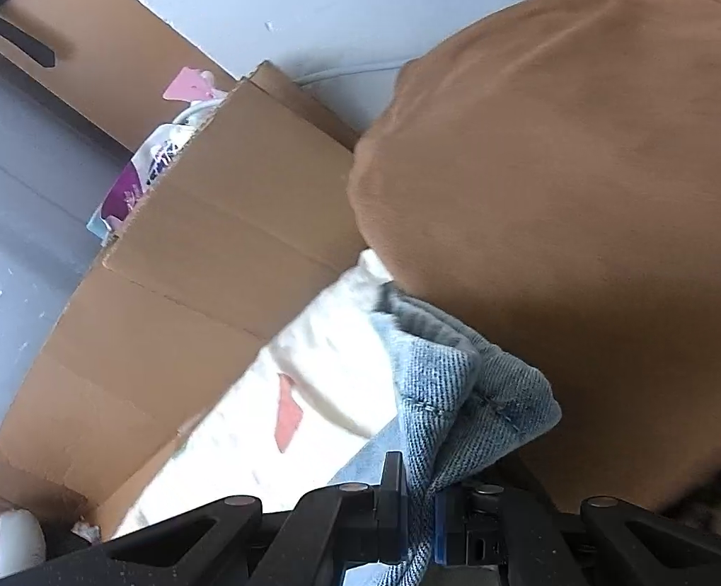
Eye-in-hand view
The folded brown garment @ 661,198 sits 0.181 m from the camera.
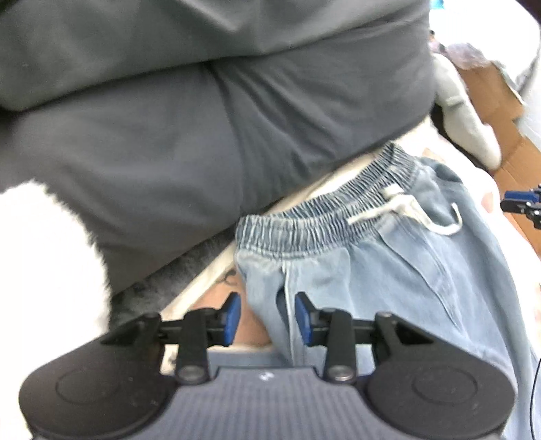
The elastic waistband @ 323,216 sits 0.300 m from the camera.
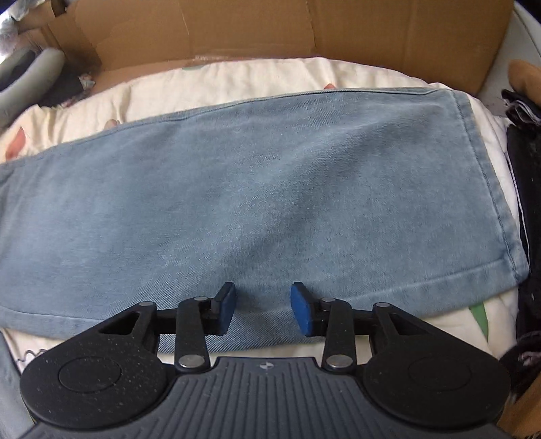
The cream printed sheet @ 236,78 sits 0.228 m from the camera.
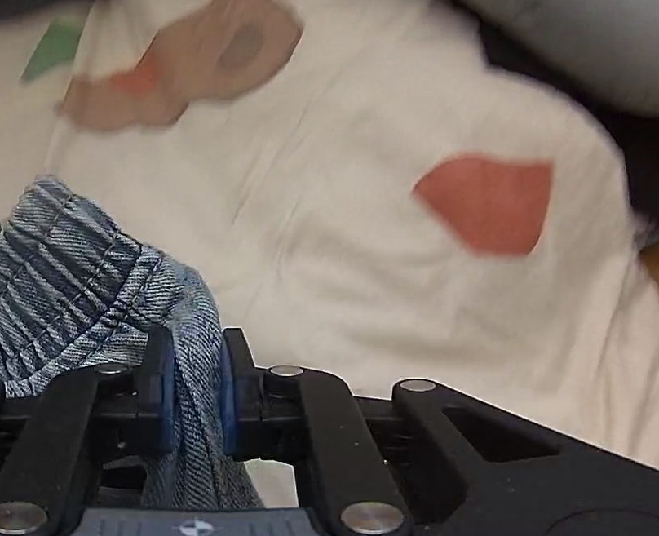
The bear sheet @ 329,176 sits 0.292 m from the camera.
